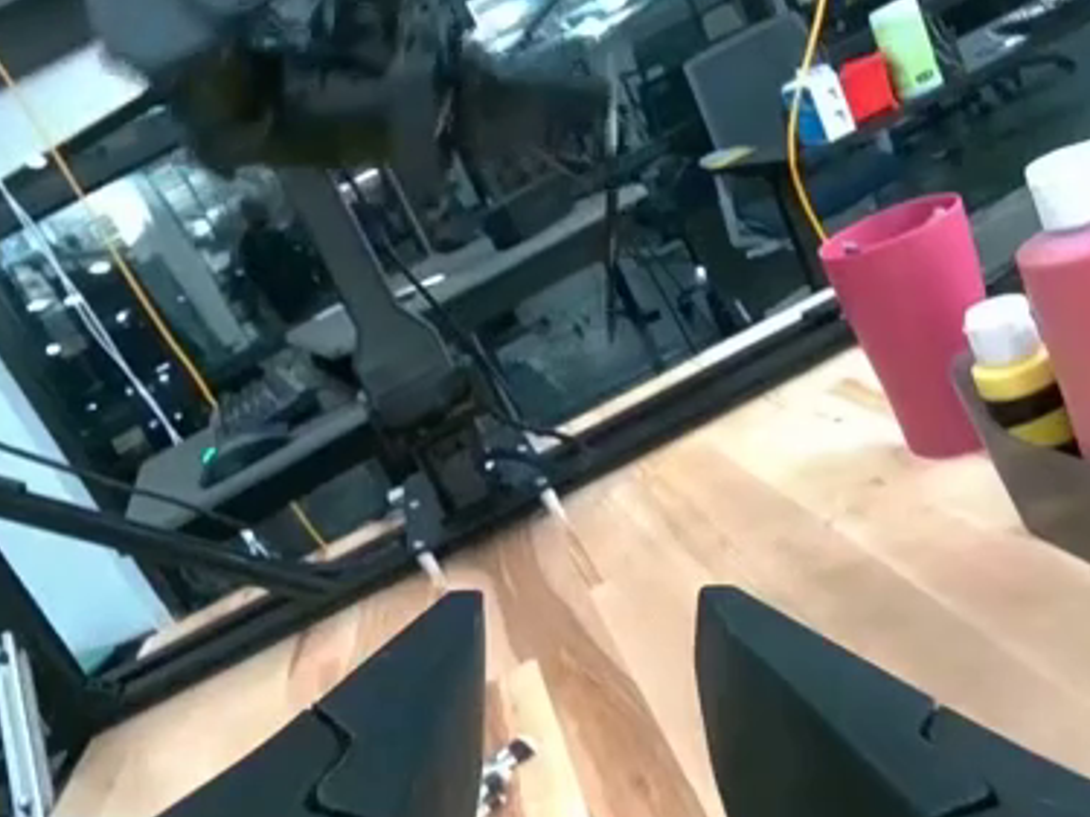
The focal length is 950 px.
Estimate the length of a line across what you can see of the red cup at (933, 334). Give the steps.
Physical span ~ 14.5 cm
Endpoints: (883, 210), (978, 447)
Span in the image = sqrt((978 - 883)**2 + (447 - 210)**2) = 255 px
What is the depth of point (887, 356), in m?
0.523
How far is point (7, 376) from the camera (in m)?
3.702
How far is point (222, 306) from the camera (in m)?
3.908
